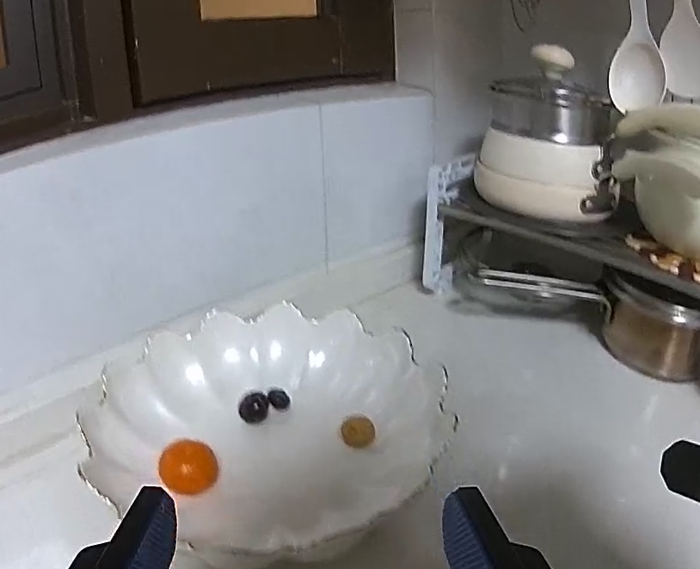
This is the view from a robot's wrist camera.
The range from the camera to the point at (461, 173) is 62 cm.
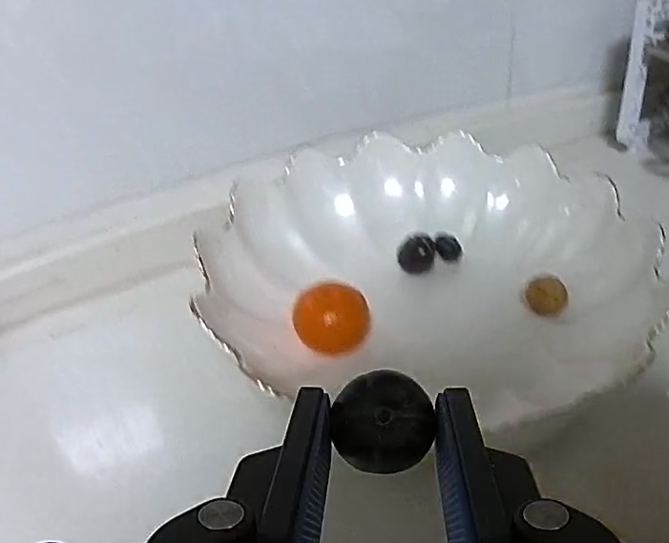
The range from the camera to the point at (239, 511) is 8 cm.
